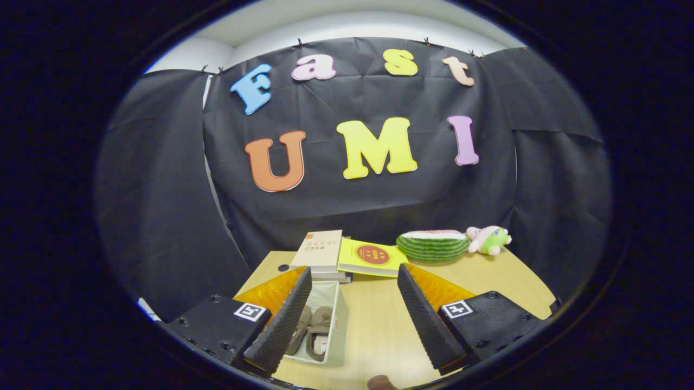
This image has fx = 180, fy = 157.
Question: Is the open pale box at [340, 325] nearer than 15 centimeters to the camera or not? Answer yes or no.
Answer: no

Question: What distance separates the point at [314, 138] from the camera? Answer in a sentence.
Answer: From the lens, the point at [314, 138] is about 78.3 centimeters away.

Question: What's the depth of the point at [479, 292] in this frame? Answer in a sentence.
Answer: The point at [479, 292] lies at roughly 39.4 centimeters from the camera.

Question: Compare the point at [474, 290] with the point at [389, 219]: which one is closer to the camera? Answer in a sentence.
Answer: Out of the point at [474, 290] and the point at [389, 219], closest to the camera is the point at [474, 290].

Question: Could you work out the distance between the point at [389, 219] and the open pale box at [340, 325]? Answer in a sentence.
Answer: The open pale box at [340, 325] lies at a distance from the point at [389, 219] of about 63.7 centimeters.

Question: The point at [499, 160] from the point at [474, 290], distance? Answer in a sentence.
Answer: Between the point at [499, 160] and the point at [474, 290], the distance is 84.8 centimeters.

Question: What is the depth value of the point at [499, 160]? Answer in a sentence.
Answer: The point at [499, 160] appears at a camera distance of 75.9 centimeters.

Question: Please report the distance between the lens and the point at [336, 144]. Answer in a sentence.
Answer: The distance from the camera to the point at [336, 144] is 78.8 centimeters.

